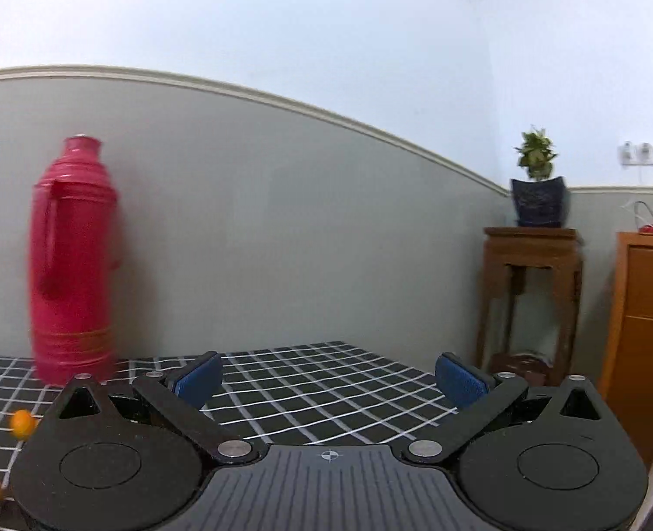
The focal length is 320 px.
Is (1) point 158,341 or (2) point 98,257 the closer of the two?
(2) point 98,257

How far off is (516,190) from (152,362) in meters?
1.122

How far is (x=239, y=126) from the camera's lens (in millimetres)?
627

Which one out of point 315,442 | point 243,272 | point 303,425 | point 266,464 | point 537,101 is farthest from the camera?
point 537,101

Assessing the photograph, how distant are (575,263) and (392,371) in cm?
65.9

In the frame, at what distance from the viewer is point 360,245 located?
31.86 inches

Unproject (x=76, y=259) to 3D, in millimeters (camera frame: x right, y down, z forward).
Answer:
(-340, -12, 346)

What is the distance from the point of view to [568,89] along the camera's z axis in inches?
38.51

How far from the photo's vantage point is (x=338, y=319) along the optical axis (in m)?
0.773

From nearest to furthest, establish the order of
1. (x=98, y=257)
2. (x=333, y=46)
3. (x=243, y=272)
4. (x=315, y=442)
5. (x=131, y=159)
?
(x=315, y=442) < (x=98, y=257) < (x=131, y=159) < (x=243, y=272) < (x=333, y=46)

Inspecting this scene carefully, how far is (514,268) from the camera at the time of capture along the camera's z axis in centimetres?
111.2

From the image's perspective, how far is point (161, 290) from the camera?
1.796 ft

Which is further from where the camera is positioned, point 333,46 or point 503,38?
point 503,38

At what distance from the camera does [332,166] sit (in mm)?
761

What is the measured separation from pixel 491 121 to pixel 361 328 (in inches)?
44.12

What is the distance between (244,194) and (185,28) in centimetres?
43.6

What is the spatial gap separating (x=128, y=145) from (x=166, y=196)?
0.132 m

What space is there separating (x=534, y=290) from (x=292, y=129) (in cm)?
109.4

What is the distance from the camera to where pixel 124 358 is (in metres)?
0.485

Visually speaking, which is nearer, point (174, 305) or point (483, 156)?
point (174, 305)

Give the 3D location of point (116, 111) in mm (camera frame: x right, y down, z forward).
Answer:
(-405, -301, 479)

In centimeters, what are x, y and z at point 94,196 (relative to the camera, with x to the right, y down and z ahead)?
(-32.4, -9.9, 36.4)

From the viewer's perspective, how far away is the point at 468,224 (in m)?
1.102
